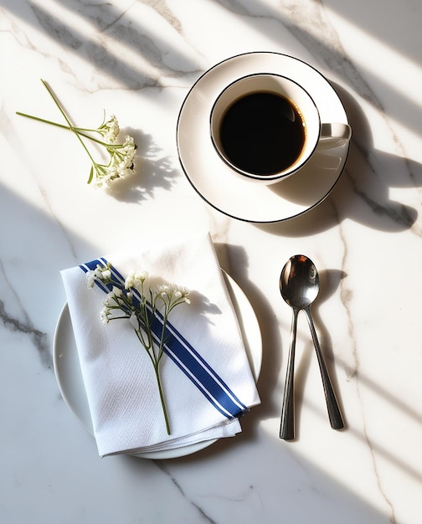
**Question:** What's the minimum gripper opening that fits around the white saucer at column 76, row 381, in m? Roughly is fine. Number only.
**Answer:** 0.18

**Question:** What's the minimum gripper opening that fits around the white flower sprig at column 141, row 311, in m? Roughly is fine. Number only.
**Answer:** 0.07

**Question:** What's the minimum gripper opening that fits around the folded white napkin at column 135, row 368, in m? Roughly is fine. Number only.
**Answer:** 0.14

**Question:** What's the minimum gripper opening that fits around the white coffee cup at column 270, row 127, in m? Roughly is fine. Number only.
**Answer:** 0.09

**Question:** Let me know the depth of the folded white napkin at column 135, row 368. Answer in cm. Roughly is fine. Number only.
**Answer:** 77

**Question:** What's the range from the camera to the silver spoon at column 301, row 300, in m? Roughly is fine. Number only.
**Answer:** 0.79

